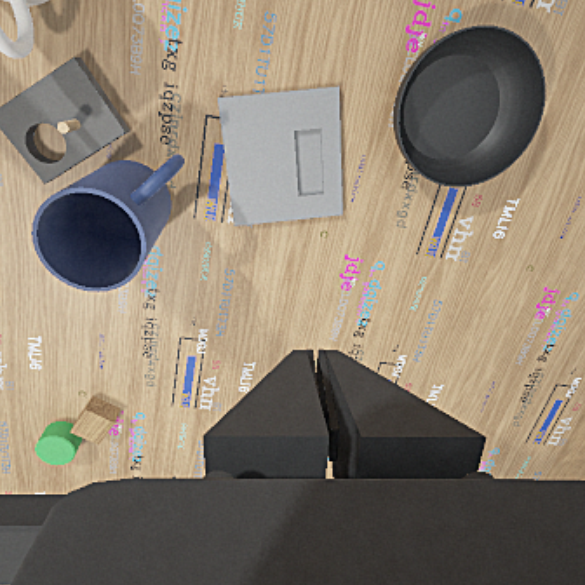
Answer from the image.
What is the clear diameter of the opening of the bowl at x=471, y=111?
11 cm
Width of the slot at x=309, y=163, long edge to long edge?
2 cm
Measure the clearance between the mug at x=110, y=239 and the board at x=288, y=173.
4 cm
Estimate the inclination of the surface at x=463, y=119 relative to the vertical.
90 degrees
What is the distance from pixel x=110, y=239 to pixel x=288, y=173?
16 cm
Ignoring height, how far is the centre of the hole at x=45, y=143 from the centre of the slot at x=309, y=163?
21 cm
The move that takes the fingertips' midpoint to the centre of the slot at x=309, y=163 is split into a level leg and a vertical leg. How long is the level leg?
4 cm
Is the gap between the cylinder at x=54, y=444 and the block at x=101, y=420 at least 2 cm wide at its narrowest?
no
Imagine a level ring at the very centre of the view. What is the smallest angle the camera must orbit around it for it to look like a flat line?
64 degrees
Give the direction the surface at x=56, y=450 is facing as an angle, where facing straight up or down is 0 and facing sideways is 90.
0 degrees
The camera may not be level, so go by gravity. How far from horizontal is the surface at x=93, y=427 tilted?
0 degrees
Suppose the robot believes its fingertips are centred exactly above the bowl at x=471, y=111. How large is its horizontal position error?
16 cm
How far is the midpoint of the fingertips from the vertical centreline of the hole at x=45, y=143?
17 cm
